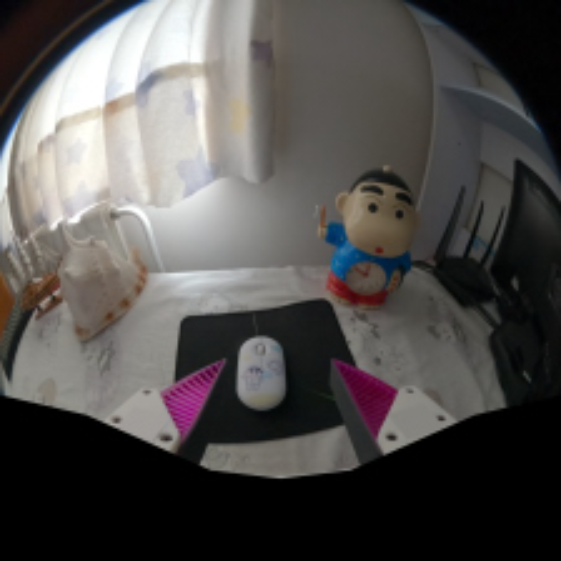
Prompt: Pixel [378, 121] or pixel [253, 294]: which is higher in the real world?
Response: pixel [378, 121]

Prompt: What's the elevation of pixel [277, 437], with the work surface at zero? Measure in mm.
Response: around 0 mm

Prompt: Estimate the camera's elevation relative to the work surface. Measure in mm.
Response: around 274 mm

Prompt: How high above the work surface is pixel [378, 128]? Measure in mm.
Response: around 294 mm

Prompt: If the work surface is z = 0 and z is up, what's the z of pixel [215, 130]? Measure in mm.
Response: around 254 mm

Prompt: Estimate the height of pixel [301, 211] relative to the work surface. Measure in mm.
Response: around 22 mm

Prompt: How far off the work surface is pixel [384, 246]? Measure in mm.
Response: around 139 mm

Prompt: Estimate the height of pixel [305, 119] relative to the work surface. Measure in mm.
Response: around 282 mm

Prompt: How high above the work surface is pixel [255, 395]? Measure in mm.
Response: around 25 mm

